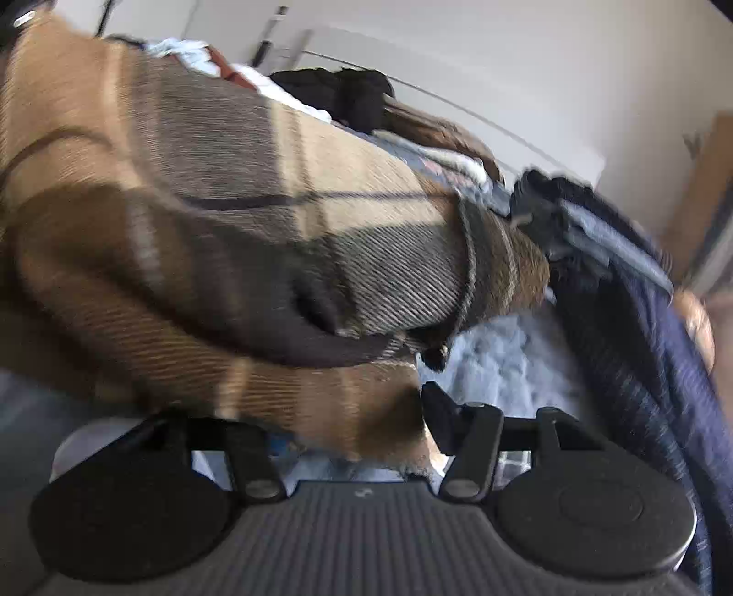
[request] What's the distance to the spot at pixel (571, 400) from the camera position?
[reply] 238 mm
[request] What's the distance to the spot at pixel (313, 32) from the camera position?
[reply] 1470 mm
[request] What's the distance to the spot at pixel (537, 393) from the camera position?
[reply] 231 mm
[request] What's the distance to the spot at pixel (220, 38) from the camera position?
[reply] 1593 mm
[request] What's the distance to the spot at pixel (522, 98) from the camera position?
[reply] 1320 mm
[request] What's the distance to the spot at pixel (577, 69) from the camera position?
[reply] 1154 mm
